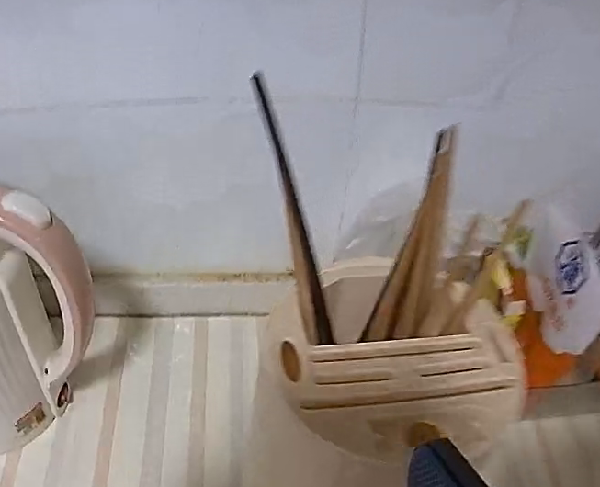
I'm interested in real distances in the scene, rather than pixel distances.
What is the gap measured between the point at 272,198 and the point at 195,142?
0.089 metres

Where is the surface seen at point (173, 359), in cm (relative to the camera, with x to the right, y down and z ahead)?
(-12.0, 11.2, 51.8)

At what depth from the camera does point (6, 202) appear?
317 mm

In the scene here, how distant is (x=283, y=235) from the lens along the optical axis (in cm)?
53.4

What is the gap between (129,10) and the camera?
0.376 m

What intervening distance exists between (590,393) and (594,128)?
253 mm

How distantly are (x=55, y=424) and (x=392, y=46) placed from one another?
43.1 centimetres

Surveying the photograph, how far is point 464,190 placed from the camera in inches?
20.58

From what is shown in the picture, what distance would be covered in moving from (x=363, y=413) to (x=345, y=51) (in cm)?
28.2

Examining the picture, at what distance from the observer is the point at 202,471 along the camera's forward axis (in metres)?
0.431

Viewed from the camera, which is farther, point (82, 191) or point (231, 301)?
point (231, 301)

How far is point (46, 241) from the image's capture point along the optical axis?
1.071 feet

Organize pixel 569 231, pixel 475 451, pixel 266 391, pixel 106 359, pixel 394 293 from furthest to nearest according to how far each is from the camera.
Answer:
pixel 106 359 → pixel 569 231 → pixel 394 293 → pixel 266 391 → pixel 475 451

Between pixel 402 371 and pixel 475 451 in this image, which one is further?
pixel 402 371

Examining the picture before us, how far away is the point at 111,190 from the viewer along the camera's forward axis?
1.566 ft

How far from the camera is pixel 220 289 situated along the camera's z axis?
555 mm

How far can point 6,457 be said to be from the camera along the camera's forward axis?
0.408 meters

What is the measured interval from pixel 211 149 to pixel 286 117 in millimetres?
69

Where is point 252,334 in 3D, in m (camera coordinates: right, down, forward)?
(-0.047, 0.092, 0.555)

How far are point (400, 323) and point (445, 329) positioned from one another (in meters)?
0.028

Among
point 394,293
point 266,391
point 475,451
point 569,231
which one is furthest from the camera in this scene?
point 569,231

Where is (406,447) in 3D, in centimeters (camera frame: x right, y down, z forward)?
(5.2, 9.3, 24.4)

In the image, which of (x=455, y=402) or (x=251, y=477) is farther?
(x=251, y=477)
